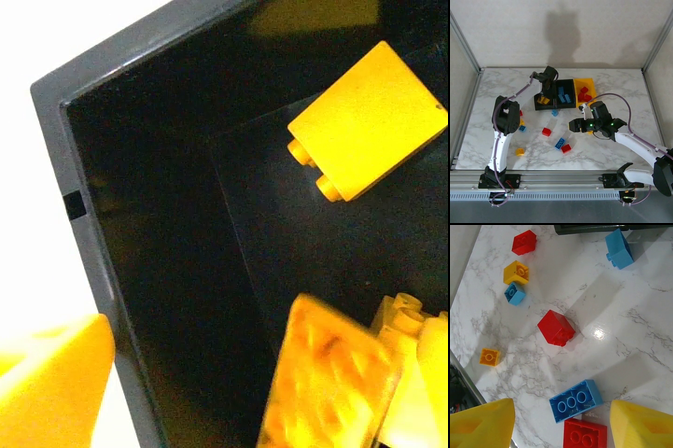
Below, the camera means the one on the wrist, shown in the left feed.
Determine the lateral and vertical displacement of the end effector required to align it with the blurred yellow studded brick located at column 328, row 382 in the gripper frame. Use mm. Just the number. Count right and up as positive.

[20, -27]

